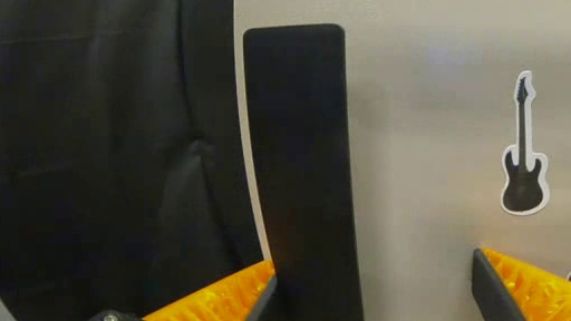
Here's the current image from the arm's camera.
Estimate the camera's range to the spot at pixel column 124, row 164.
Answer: ~1014 mm
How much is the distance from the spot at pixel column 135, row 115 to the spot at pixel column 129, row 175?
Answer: ~199 mm
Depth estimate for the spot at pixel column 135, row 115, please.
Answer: ~1014 mm
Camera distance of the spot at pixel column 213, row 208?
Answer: ~1137 mm
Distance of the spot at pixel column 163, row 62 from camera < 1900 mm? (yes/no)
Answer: yes
